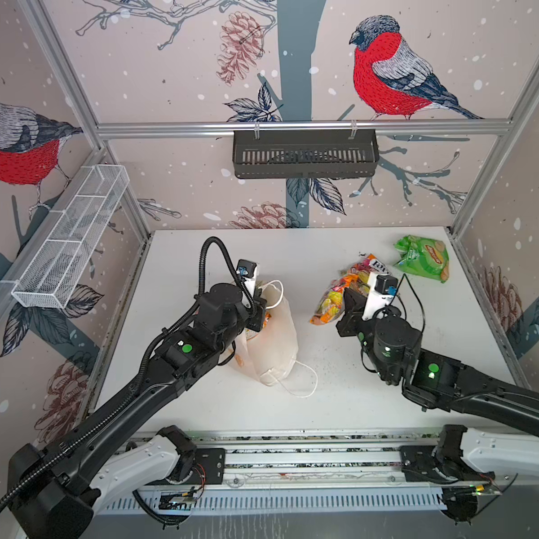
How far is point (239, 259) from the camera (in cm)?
63.4
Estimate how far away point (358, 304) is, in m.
0.631
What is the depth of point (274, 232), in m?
1.249
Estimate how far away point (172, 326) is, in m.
0.563
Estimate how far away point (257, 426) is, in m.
0.809
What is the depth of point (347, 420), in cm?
81.8
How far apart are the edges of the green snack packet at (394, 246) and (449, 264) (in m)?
0.181
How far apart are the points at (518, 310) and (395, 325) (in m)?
0.646
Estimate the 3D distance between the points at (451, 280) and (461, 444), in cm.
57.6
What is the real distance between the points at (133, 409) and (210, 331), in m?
0.152
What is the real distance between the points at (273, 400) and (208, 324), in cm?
40.9
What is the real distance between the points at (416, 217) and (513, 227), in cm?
33.2
